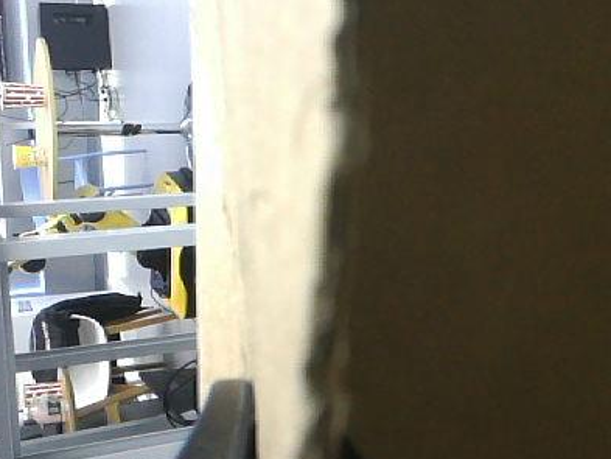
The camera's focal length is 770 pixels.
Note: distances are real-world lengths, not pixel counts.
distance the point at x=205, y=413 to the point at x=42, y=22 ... 184.6 inches.
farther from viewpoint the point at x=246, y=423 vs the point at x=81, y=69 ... The point at x=81, y=69.
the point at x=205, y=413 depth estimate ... 4.0 inches.
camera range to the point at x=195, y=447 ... 3.7 inches.
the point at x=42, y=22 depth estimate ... 172.2 inches.
